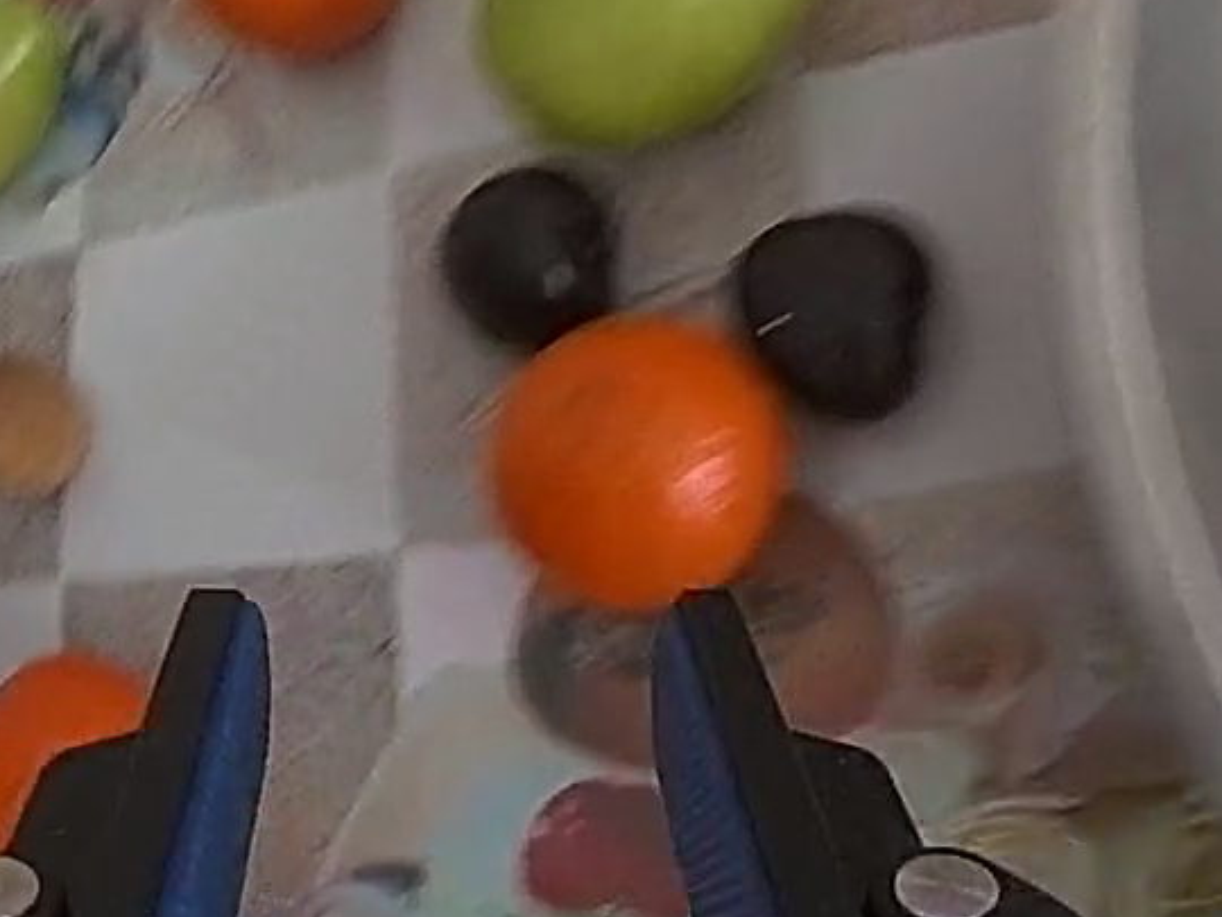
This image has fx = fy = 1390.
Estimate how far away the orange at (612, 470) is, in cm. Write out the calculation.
Real size: about 3.6 cm
Endpoints: (501, 516), (779, 402)
Apparent size = sqrt((779 - 501)^2 + (516 - 402)^2) = 300 px
Depth = focal length * real size / apparent size = 1390 * 3.6 / 300 = 16.7 cm
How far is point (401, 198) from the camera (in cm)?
22.1
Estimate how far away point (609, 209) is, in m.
0.200
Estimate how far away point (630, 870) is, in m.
0.170
